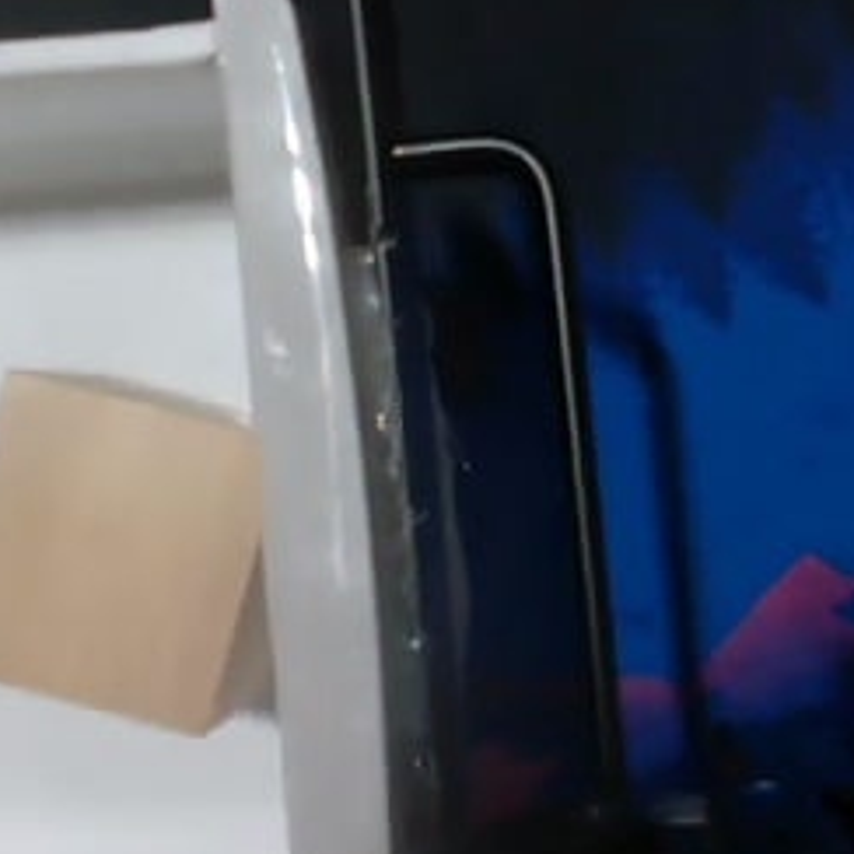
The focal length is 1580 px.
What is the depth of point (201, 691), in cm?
25.5
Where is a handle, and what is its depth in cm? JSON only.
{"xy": [582, 474], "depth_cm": 24.8}
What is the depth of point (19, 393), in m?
0.26
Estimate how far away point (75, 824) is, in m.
0.31
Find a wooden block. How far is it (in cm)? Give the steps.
Location: (99, 561)
Opposite edges: (86, 706), (170, 396)
Apparent size = sqrt((170 - 86)**2 + (706 - 396)**2) = 321 px
Actual size ~ 5.2 cm
Depth = focal length * actual size / apparent size = 1580 * 5.2 / 321 = 25.6 cm
